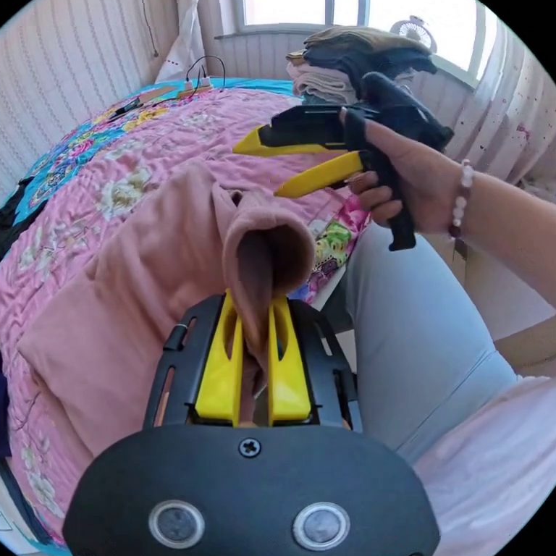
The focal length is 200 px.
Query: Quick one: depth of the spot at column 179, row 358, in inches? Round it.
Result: 3 inches
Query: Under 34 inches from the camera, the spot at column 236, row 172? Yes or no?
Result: Yes
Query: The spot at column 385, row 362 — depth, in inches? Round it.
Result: 9 inches
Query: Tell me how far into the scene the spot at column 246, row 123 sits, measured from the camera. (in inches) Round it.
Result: 20 inches
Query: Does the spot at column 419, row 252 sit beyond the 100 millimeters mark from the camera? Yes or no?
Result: Yes
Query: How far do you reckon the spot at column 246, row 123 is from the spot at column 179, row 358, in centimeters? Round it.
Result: 65 centimeters
